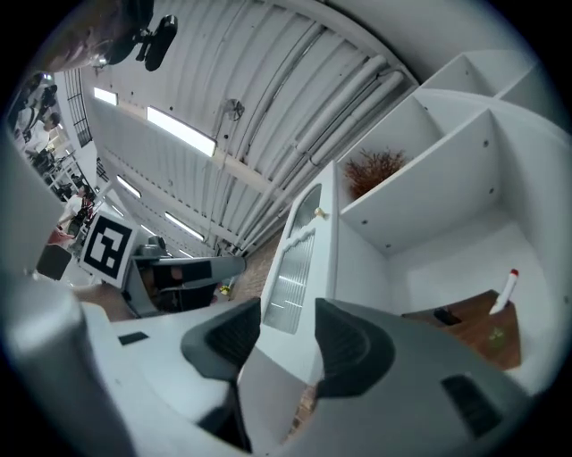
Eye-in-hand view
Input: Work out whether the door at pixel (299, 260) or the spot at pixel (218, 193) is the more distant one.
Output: the spot at pixel (218, 193)
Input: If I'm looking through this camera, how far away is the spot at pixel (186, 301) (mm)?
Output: 141 mm
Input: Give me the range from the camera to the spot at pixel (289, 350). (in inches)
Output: 7.0 in
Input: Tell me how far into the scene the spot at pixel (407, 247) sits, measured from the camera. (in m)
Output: 0.310 m
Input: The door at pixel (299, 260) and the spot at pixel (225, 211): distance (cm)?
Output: 269.2 cm
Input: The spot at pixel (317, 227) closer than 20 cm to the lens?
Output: no
